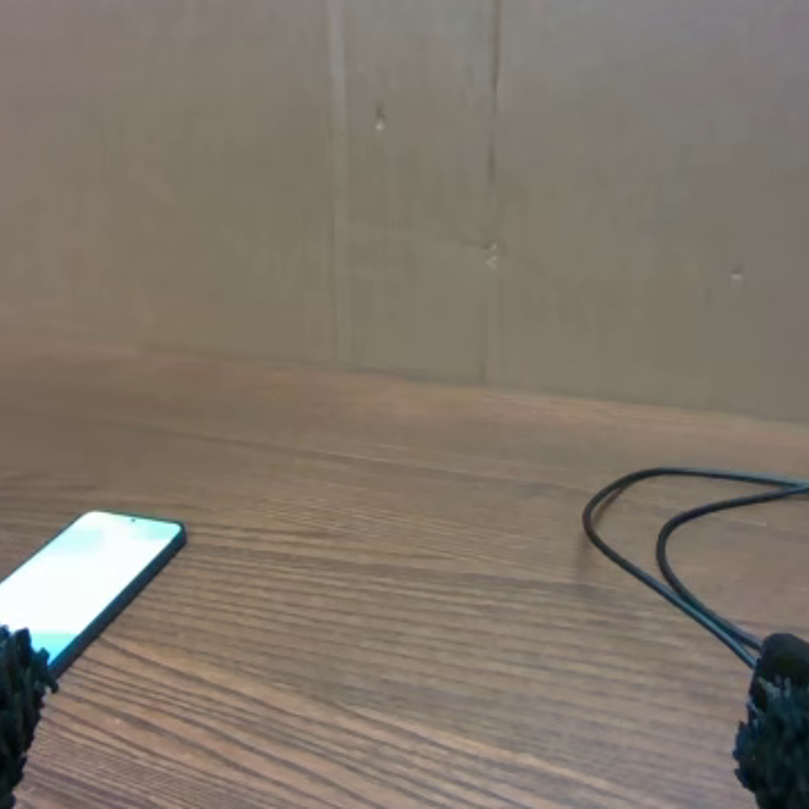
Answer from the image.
- How much lateral travel brings the tool tip in line with the phone?
- left 0.185 m
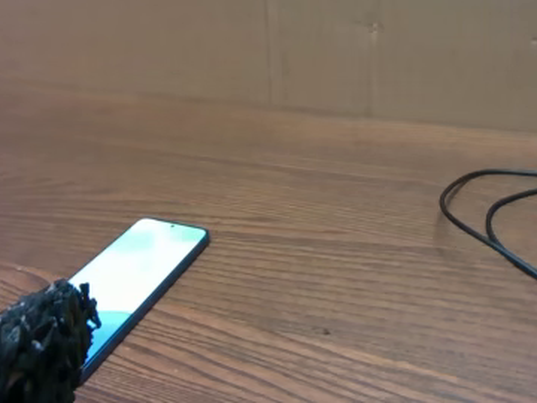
- How much lateral travel brings the tool tip in line with the phone?
- left 0.157 m
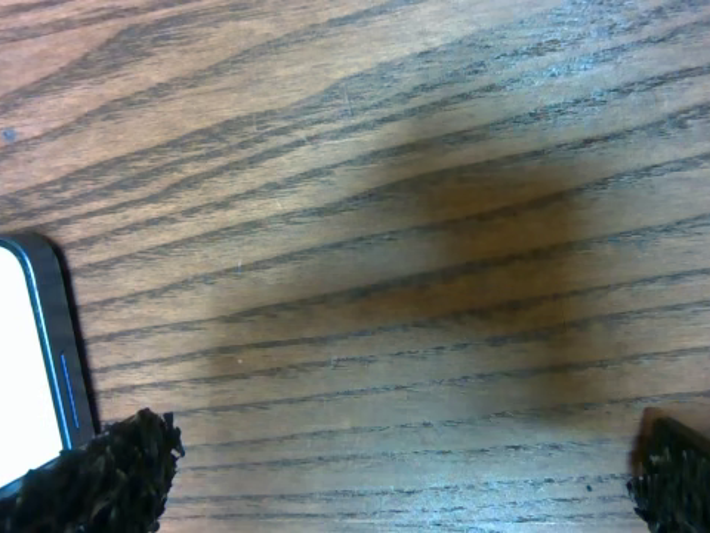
- How much lateral travel brings the tool tip in line with the phone?
- left 0.092 m
